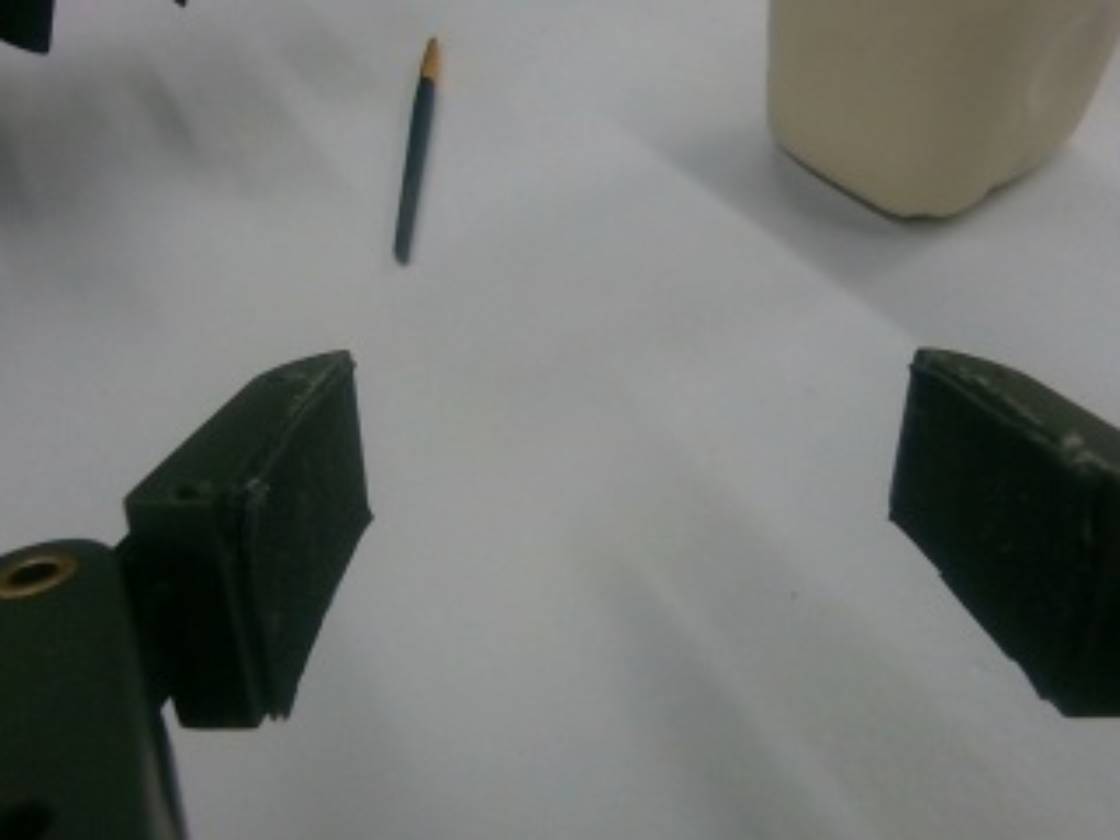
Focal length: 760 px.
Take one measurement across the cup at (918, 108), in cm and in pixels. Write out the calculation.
True size ≈ 9.5 cm
Opposite edges: (768, 108), (1086, 108)
Size in pixels = 1086 - 768 = 318 px
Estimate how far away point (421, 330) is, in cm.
24.6
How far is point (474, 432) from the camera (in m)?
0.22
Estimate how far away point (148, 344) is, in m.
0.26
